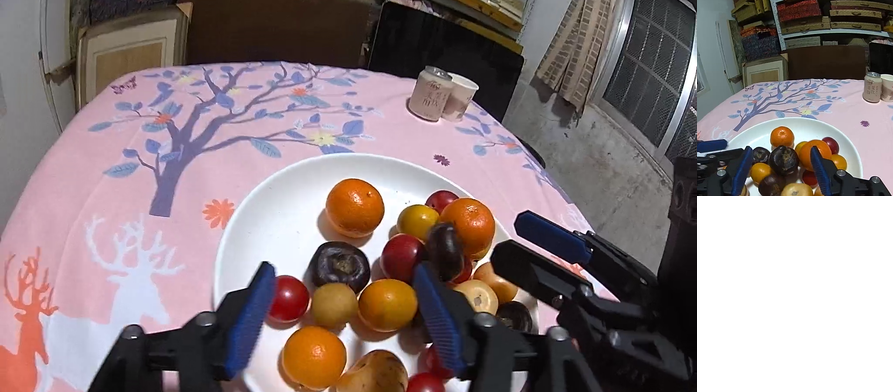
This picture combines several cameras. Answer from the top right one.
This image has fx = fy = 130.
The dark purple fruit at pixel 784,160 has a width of 3.9 cm.
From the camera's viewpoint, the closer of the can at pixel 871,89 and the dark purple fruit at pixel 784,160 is the dark purple fruit.
